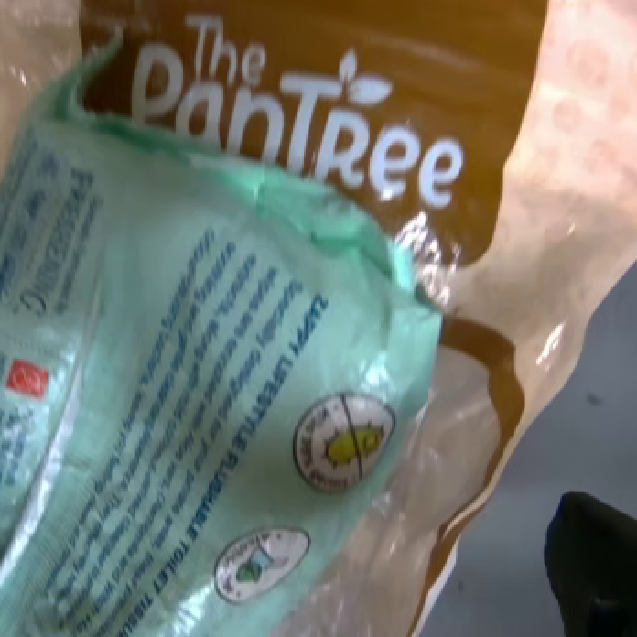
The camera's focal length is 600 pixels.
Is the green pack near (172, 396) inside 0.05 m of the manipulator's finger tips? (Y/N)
Y
